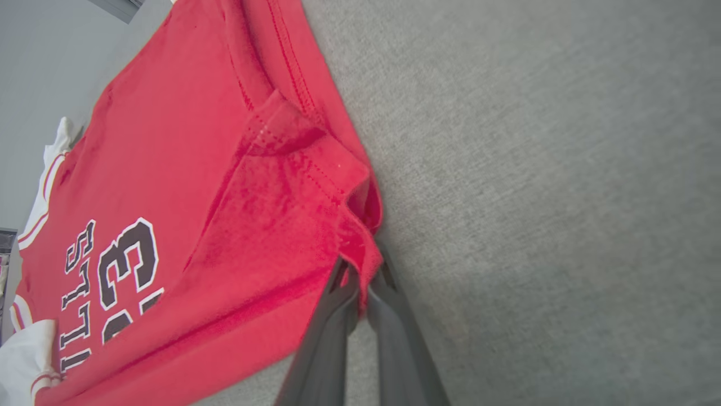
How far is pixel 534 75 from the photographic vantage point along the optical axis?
0.244ft

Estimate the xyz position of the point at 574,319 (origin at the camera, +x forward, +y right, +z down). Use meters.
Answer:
(0.064, 0.051, 0.022)

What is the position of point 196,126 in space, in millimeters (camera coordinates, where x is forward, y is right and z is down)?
(168, -99, -61)

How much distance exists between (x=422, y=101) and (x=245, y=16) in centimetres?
12.4

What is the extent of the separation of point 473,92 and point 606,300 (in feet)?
0.21

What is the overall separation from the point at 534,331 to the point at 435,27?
0.10 m

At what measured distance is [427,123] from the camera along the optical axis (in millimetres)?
91

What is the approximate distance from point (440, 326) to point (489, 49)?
0.08 metres

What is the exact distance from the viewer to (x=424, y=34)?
0.09 m

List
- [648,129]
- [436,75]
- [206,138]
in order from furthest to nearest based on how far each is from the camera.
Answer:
[206,138] > [436,75] > [648,129]

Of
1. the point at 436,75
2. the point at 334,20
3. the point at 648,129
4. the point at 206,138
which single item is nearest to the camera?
the point at 648,129

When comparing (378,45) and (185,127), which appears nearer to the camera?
(378,45)

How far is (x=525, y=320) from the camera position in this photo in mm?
70

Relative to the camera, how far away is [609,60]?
0.07 m

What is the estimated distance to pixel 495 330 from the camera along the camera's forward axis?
0.07 m

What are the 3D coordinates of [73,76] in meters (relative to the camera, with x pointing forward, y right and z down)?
(0.566, -0.615, -0.319)

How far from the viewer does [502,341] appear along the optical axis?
7.2 cm

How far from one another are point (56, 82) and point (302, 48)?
2.600 ft

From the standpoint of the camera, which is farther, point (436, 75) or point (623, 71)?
point (436, 75)

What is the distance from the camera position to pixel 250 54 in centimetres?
13.8

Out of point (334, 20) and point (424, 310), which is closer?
point (424, 310)

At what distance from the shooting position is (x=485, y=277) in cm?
7.7

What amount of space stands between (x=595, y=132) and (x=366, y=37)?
0.09 metres
